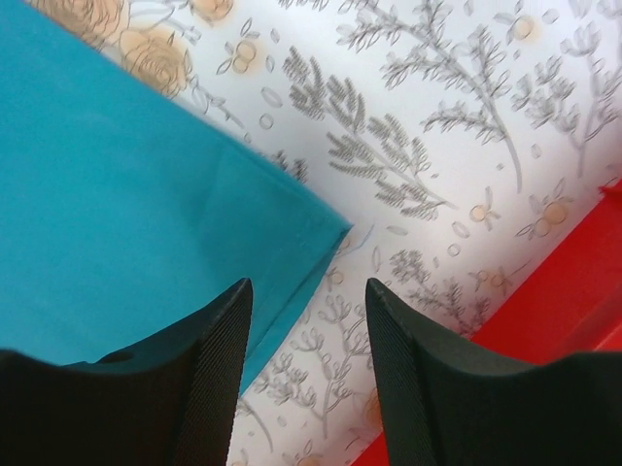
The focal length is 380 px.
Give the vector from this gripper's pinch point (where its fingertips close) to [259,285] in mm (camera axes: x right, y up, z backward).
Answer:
(-26, -6, -51)

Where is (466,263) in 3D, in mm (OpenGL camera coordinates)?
(83, -14, -205)

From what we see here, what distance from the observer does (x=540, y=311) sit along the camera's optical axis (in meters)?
0.178

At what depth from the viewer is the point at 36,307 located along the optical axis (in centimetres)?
19.5

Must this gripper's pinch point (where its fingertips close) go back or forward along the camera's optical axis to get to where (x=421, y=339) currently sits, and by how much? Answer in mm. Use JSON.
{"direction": "back", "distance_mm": 63}

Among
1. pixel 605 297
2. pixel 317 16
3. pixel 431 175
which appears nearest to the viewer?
pixel 605 297

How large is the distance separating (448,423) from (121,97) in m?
0.184

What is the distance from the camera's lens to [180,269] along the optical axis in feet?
0.642

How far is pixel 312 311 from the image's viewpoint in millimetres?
206

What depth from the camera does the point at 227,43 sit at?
17.3 centimetres

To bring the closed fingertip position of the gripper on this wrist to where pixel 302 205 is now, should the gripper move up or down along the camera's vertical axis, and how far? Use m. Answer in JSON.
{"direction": "up", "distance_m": 0.035}

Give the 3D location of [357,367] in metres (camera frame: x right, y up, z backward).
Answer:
(0.026, -0.074, -0.216)

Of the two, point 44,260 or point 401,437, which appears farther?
point 44,260

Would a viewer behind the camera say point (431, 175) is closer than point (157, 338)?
No

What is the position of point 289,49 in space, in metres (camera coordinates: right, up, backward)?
(-0.010, 0.086, -0.175)

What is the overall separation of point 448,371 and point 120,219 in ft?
0.572

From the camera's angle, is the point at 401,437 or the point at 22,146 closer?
the point at 401,437

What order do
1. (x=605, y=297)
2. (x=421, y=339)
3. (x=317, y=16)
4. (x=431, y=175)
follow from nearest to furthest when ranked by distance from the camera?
1. (x=421, y=339)
2. (x=605, y=297)
3. (x=317, y=16)
4. (x=431, y=175)

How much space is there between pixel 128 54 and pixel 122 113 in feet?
0.085

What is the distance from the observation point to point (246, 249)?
19.5 centimetres

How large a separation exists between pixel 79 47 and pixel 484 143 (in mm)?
195

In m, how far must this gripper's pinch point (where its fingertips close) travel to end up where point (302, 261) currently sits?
0.050

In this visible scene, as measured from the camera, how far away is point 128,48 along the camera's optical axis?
171 mm

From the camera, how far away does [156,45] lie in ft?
0.562

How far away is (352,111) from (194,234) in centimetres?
9.8

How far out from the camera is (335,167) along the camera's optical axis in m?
0.189

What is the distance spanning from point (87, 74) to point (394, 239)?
16.5 cm
